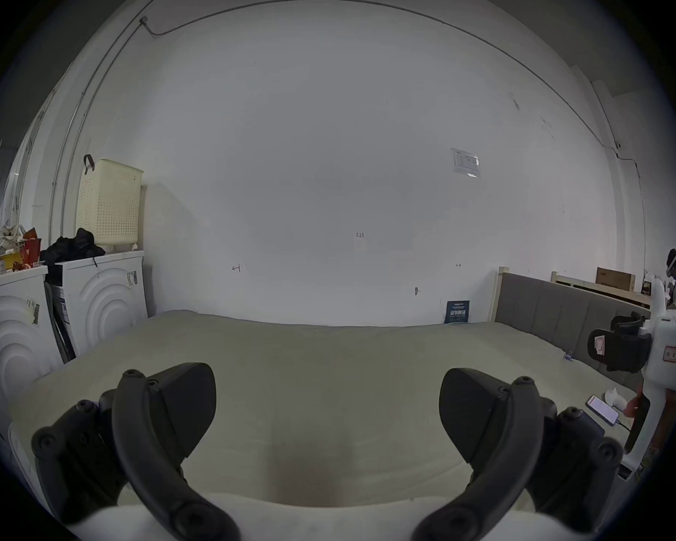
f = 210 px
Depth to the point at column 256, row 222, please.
1012 mm.
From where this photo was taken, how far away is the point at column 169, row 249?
988 mm.
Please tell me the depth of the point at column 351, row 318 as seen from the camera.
1103 mm.
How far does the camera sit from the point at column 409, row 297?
1124 mm.
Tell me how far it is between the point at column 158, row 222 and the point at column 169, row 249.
195 mm.
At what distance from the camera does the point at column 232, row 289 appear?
1046 mm.
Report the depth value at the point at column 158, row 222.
959 mm.
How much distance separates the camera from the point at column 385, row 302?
1113 mm.
